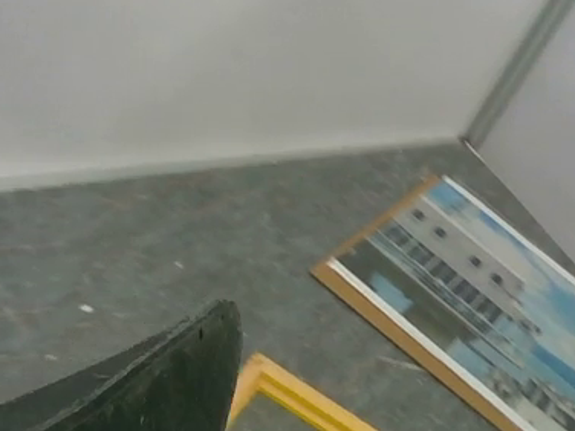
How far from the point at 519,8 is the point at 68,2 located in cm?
58.6

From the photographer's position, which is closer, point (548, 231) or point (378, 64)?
point (378, 64)

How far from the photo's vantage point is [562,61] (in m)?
0.922

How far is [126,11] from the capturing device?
2.113 ft

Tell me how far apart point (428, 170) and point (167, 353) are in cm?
86.4

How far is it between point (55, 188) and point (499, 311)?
1.640ft

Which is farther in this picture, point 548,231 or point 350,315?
point 548,231

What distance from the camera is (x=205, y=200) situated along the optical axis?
75.8cm

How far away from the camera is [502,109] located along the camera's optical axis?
1015 mm

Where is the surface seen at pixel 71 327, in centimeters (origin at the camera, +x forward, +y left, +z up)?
(60.2, 17.4, -9.4)

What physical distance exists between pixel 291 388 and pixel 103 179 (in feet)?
0.973

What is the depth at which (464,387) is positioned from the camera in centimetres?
67.4

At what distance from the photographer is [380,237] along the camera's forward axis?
2.620 feet

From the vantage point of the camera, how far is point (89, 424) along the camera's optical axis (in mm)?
91

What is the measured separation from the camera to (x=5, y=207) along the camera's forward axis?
0.674 m

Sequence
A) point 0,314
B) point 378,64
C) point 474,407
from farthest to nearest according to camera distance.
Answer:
point 378,64 > point 474,407 > point 0,314

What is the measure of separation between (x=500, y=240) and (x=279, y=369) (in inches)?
15.95

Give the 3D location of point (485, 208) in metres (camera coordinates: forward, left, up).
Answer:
(0.916, -0.283, 0.010)

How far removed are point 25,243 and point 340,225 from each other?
0.327m

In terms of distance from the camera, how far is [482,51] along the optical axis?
3.051 feet

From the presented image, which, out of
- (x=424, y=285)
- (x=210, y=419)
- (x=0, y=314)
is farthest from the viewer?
(x=424, y=285)

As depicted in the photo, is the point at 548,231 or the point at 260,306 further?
the point at 548,231

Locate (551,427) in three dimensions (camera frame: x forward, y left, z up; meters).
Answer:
(0.669, -0.283, -0.230)
